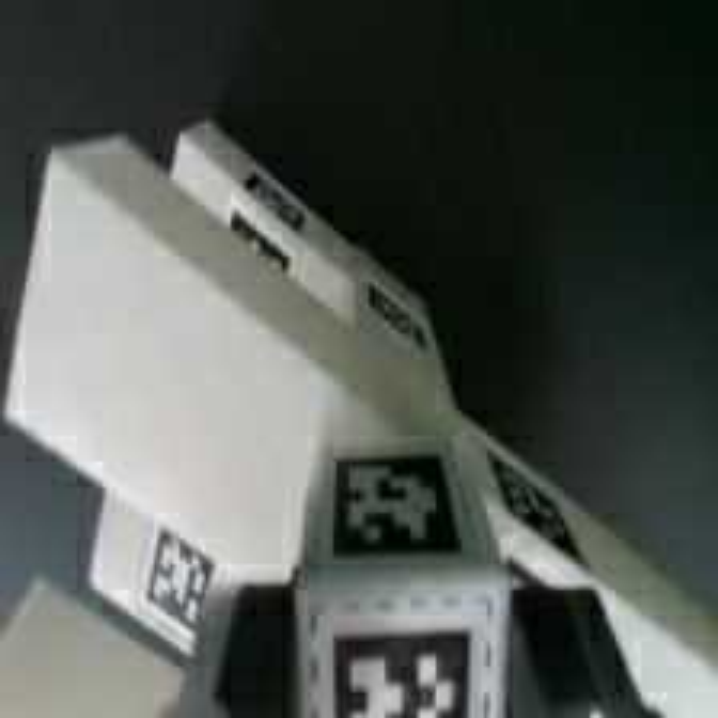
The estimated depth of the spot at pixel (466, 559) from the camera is 7.0 centimetres.
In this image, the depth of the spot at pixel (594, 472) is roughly 21.4 centimetres.
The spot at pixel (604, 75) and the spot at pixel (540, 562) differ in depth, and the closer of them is the spot at pixel (540, 562).
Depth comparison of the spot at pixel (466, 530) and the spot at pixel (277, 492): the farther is the spot at pixel (277, 492).
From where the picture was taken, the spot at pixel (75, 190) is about 9.0 centimetres away.
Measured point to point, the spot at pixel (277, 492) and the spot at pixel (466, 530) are 4.2 centimetres apart.
